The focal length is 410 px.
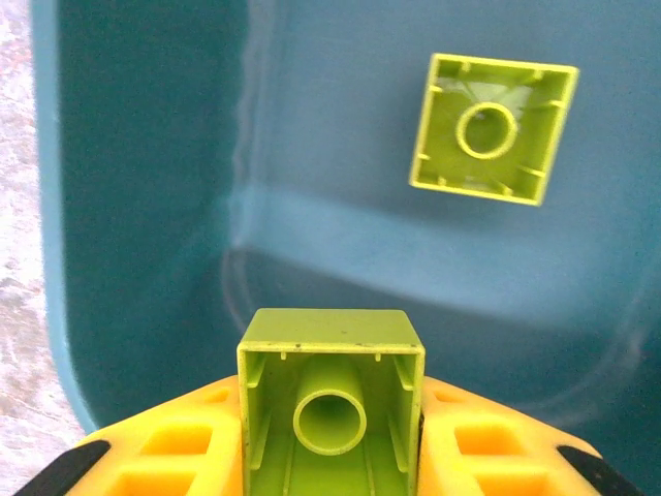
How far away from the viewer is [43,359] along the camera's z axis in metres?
0.186

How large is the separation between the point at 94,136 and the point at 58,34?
19mm

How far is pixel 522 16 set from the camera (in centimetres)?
10.8

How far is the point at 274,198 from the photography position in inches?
5.39

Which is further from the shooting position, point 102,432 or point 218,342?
point 218,342

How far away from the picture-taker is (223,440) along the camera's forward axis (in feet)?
0.208

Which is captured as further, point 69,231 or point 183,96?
point 183,96

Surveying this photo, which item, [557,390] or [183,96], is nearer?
[183,96]

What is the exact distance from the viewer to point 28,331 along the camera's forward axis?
0.603ft

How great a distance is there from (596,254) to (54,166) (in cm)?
14.0

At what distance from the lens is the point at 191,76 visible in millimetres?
108

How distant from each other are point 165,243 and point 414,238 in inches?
2.96

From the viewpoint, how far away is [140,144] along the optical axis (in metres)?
0.096

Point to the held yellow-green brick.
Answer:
(331, 397)

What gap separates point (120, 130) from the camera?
0.089 m

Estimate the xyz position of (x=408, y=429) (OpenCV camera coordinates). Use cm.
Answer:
(1.4, 3.0, 6.8)

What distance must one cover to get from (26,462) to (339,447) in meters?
0.218

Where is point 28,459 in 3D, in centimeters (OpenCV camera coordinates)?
(-15.4, 10.9, 20.8)
